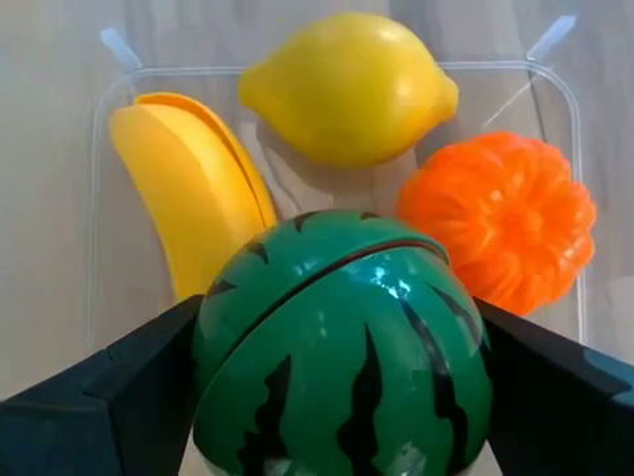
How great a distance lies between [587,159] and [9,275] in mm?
211

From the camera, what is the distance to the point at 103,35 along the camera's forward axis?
0.500ft

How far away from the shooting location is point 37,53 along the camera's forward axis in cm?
15.2

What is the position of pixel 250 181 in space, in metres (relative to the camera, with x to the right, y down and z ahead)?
(-0.020, -0.017, 0.127)

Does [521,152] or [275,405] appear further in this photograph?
[521,152]

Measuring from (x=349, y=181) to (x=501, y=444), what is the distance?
93 millimetres

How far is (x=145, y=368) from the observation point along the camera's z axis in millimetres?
67

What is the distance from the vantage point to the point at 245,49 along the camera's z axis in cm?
15.2

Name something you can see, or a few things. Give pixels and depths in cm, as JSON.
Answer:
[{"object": "lemon", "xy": [345, 86], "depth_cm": 11.5}, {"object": "orange", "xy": [502, 217], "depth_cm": 11.9}, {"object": "watermelon", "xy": [345, 351], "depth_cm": 6.6}, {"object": "banana", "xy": [186, 179], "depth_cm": 11.9}]

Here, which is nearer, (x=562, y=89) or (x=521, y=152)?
(x=521, y=152)

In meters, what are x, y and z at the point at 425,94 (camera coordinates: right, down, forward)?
(0.030, -0.039, 0.119)

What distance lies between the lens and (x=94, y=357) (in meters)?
0.069

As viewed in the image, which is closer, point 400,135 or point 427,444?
point 427,444

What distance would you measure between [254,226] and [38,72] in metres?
0.108

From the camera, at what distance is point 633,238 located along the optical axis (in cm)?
15.3

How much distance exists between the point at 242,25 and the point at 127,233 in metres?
0.085

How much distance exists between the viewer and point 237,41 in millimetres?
152

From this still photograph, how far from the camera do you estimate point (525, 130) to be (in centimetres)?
15.6
